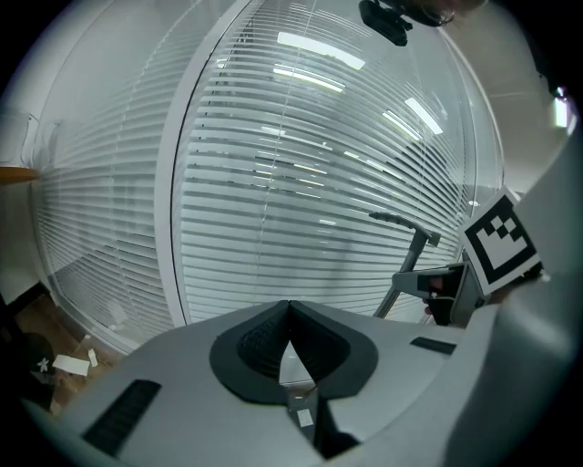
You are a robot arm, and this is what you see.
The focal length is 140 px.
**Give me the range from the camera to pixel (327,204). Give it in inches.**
10.7 in

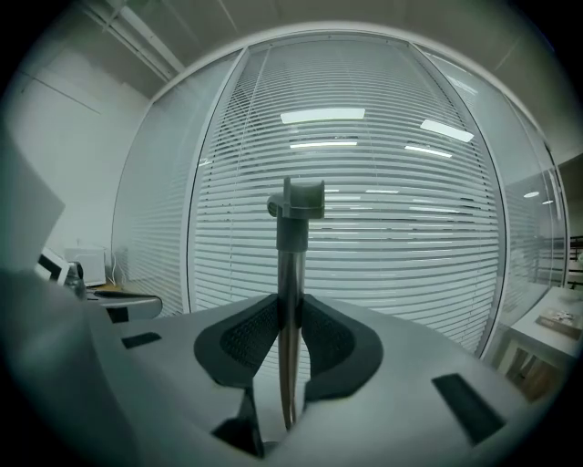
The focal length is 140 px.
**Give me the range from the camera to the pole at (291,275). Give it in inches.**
3.8 in

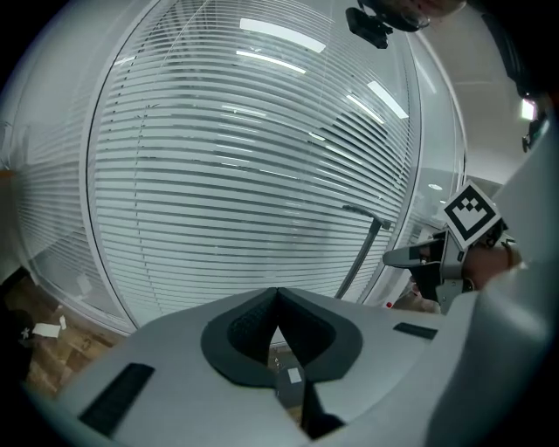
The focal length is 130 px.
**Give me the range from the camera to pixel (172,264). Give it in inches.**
11.3 in

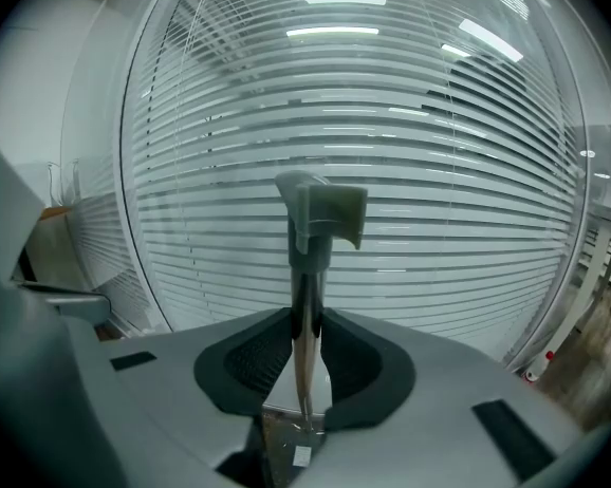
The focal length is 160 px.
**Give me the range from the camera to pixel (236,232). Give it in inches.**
9.2 in

